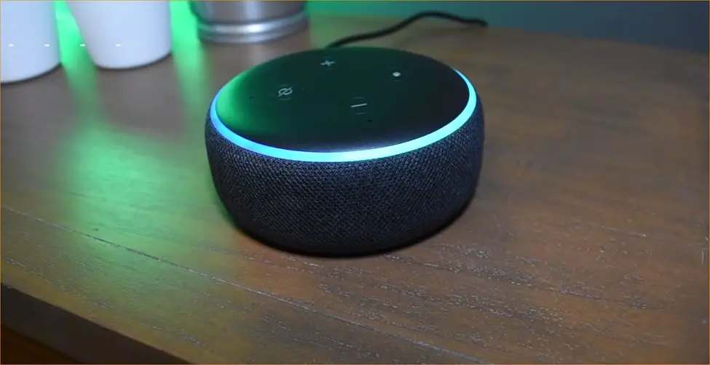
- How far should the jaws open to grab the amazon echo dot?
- My estimate is 9.8cm.
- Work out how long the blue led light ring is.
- My estimate is 8.4cm.
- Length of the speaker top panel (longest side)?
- close to 9.8cm
